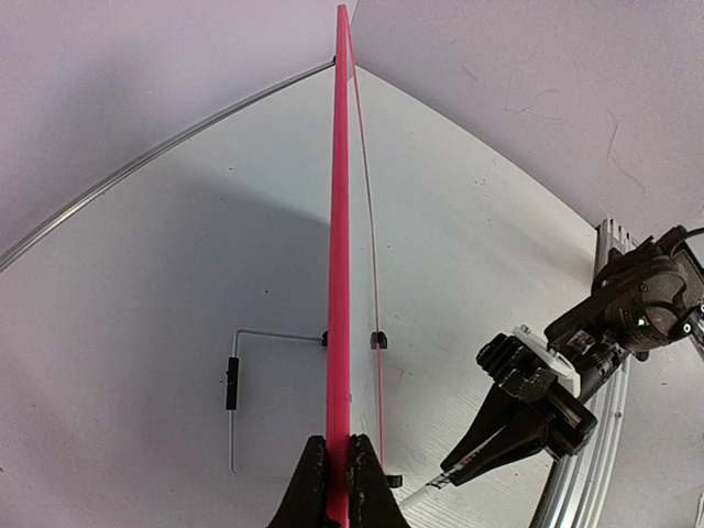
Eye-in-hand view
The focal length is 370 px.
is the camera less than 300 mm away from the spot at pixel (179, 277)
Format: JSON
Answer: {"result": false}
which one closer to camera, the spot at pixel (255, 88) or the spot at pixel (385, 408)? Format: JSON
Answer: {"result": "spot at pixel (385, 408)"}
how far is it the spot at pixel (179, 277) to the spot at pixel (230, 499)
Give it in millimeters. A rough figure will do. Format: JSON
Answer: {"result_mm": 253}
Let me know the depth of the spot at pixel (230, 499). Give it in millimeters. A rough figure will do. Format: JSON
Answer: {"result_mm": 296}
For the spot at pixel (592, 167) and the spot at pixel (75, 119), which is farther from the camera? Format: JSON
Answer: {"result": "spot at pixel (592, 167)"}
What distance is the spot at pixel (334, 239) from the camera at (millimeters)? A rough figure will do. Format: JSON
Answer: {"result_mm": 116}
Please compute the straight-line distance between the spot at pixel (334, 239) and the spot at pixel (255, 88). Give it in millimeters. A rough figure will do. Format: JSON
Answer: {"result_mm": 660}
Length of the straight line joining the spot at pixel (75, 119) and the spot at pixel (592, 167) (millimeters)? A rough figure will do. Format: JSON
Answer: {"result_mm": 933}
